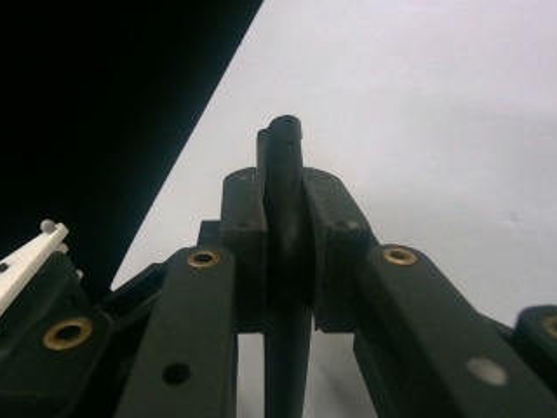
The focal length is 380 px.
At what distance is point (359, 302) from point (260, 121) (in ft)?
1.117

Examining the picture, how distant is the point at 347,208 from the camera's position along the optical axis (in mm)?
89

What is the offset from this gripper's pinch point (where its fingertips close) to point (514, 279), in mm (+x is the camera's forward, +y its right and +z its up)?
(78, 113, -28)

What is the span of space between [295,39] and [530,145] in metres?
0.282

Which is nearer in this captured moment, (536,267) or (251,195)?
(251,195)

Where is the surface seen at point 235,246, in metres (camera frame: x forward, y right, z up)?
(0.080, -0.009, -0.008)

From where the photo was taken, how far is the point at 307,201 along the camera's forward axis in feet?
0.328

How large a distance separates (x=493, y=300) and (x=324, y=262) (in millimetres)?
149

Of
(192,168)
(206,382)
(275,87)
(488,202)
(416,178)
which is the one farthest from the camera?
(192,168)

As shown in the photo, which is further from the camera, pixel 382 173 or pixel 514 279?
pixel 382 173

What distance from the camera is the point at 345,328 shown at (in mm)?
89

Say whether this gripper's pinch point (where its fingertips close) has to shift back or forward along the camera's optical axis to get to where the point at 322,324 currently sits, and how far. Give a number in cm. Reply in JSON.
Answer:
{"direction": "back", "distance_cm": 2.3}

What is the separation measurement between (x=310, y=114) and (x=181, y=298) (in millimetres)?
304

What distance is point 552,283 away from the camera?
0.589 feet

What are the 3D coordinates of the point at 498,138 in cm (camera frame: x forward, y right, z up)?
(22.3, 12.4, 4.0)

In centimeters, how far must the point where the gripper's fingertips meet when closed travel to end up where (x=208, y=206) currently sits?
30.1

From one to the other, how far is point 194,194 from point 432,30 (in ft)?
0.930

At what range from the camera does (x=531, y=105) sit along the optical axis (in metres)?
0.217

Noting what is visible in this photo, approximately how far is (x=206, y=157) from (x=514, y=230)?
33.3 centimetres

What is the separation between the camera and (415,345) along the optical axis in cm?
5.6

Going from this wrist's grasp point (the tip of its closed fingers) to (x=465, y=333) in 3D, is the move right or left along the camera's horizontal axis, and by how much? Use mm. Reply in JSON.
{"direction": "right", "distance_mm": 26}

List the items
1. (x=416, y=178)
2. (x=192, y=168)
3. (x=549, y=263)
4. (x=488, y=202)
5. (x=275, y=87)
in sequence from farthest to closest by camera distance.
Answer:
1. (x=192, y=168)
2. (x=275, y=87)
3. (x=416, y=178)
4. (x=488, y=202)
5. (x=549, y=263)

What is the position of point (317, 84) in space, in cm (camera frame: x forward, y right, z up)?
(35.7, 3.6, 11.7)

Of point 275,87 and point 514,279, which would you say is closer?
point 514,279

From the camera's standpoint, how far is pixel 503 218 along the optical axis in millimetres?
204

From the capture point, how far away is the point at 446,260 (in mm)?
215

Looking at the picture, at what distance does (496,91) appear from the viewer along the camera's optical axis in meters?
0.235
